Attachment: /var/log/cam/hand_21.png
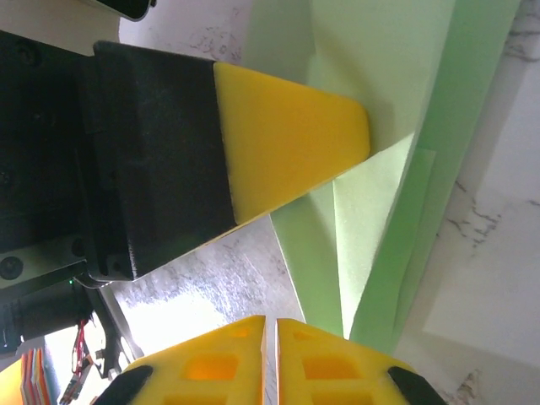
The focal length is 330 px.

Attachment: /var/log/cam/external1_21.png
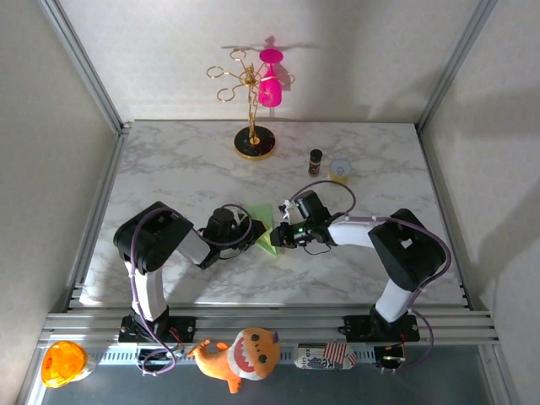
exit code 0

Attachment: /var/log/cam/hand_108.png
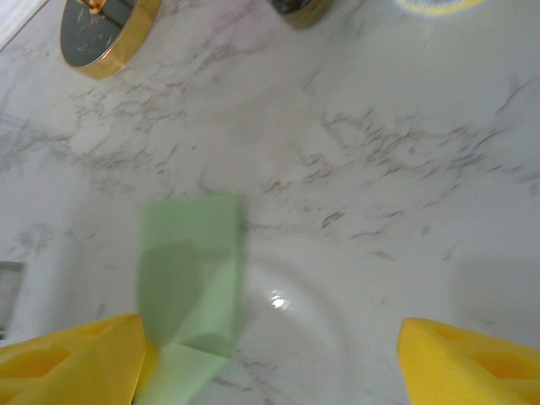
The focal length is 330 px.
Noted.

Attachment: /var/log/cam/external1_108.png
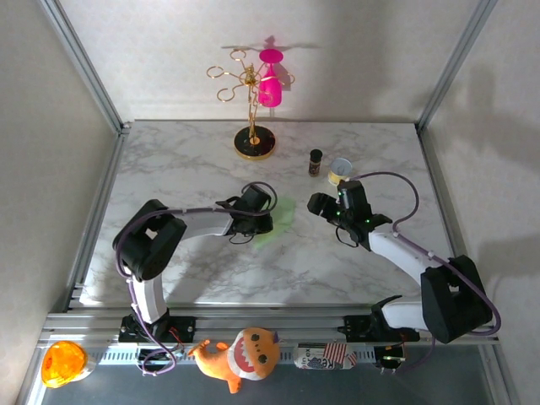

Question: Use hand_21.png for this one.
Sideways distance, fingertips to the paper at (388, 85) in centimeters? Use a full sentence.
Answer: The left/right displacement of the paper at (388, 85) relative to the tool tip is 3.3 cm right.

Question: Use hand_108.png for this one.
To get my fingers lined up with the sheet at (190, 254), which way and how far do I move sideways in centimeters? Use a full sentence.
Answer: To be in line with the sheet at (190, 254), the fingertips should slide 6.0 cm left.

